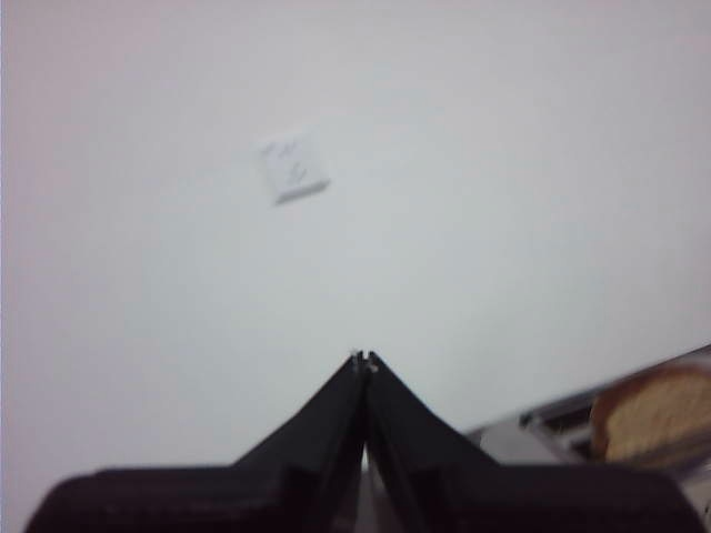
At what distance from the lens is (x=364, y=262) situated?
2.489ft

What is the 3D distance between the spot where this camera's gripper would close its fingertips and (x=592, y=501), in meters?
0.083

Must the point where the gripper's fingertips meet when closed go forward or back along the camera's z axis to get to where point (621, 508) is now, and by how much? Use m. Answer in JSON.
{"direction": "back", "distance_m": 0.080}

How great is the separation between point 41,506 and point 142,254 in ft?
2.353

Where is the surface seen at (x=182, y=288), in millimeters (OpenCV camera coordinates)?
(-259, 30, 723)

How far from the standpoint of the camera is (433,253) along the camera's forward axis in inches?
30.20

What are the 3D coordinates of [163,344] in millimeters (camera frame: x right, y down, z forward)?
(-284, 111, 719)

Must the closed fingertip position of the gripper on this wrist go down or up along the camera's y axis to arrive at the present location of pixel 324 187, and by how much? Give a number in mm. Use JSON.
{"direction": "up", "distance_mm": 146}

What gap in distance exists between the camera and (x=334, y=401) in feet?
0.333

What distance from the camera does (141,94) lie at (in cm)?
70.7

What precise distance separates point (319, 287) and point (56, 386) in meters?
0.387

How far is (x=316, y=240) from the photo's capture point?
749mm

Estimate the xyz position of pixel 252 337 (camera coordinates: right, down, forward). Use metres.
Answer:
(-0.163, 0.102, 0.738)

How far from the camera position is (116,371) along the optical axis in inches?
27.96

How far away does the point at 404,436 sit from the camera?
0.287ft

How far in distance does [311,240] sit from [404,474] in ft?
2.236

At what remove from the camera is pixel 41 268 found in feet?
2.286

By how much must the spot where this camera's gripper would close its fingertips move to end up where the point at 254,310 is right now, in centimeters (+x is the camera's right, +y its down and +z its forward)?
(-16.0, 3.7, 60.6)

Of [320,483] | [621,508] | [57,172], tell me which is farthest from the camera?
[57,172]

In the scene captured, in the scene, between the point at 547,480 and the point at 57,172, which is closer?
the point at 547,480

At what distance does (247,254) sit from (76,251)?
23.0 cm

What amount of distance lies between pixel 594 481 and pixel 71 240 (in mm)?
777

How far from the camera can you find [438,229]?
76.7 centimetres

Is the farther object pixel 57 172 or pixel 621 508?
pixel 57 172

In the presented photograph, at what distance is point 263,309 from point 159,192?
220mm

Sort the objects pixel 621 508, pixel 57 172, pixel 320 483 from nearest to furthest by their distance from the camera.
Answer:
pixel 621 508 < pixel 320 483 < pixel 57 172

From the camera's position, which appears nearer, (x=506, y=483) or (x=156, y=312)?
(x=506, y=483)
